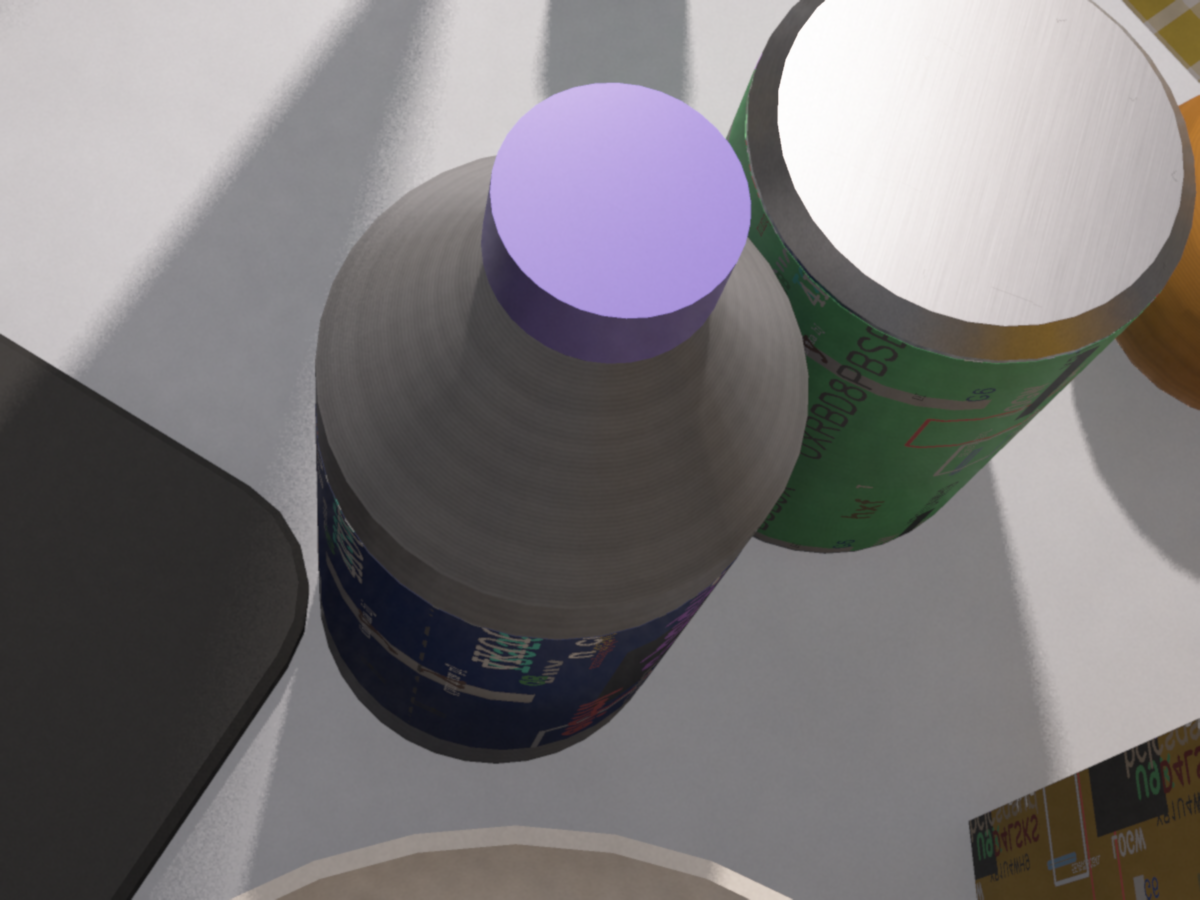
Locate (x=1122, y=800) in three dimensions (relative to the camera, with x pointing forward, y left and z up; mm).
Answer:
(285, -84, -56)

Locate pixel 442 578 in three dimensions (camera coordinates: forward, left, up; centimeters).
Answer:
(23.9, 2.1, -1.7)

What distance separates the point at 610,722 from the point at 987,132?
0.139 metres

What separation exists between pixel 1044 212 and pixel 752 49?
14.8 cm

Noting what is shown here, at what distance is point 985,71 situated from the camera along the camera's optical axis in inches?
11.18

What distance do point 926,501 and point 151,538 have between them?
0.148 meters

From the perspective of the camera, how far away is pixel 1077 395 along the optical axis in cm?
39.1

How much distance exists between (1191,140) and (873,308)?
0.119 m

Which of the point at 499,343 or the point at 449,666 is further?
the point at 449,666

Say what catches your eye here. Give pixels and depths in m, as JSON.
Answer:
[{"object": "bottle", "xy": [547, 423], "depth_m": 0.220}]

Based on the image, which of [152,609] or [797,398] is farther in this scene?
[152,609]

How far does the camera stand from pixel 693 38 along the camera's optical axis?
409 millimetres

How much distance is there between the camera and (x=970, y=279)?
271mm

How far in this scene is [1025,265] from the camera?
27.3cm

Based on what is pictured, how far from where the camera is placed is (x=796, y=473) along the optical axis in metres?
0.329

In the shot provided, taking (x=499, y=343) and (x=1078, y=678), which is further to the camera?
(x=1078, y=678)

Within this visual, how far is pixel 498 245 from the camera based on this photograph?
0.201 metres

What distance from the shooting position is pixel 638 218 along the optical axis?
202 mm
